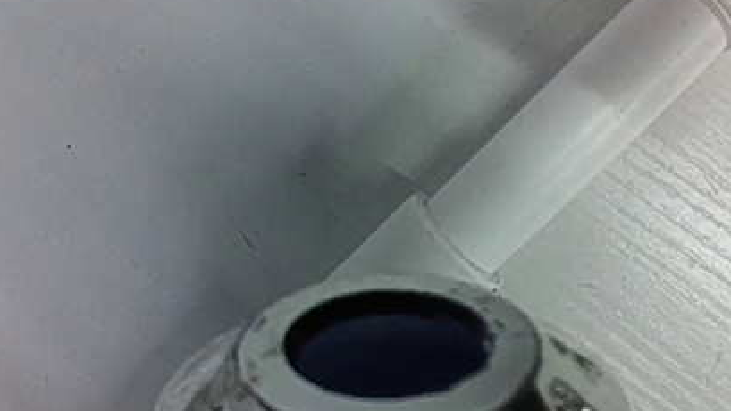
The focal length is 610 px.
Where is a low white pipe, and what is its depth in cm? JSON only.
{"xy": [647, 56], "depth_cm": 13.0}
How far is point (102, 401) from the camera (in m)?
0.21
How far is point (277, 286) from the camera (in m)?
0.19
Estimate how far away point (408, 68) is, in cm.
17.0
